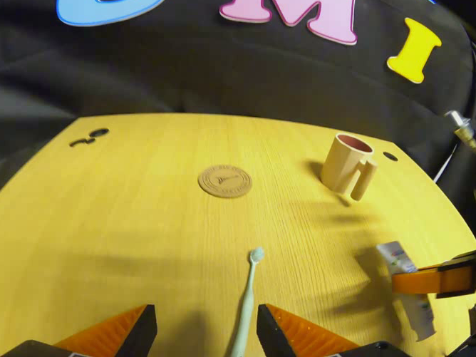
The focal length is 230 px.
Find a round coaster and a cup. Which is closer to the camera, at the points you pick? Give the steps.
Round coaster: at (224, 180), depth ≈ 35.3 cm
Cup: at (350, 166), depth ≈ 32.0 cm
Compare the depths: 32.0 < 35.3
Closer to the camera: cup
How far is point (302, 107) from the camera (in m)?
0.528
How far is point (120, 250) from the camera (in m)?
0.243
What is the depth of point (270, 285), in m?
0.223
